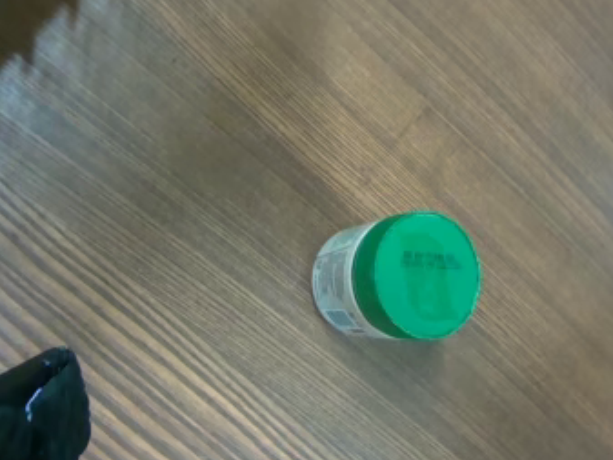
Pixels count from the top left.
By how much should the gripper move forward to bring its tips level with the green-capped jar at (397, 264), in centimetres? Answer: 17.5 centimetres.
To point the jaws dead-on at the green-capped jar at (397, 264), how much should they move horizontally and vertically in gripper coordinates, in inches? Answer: Right: 0.5 inches, down: 3.9 inches.
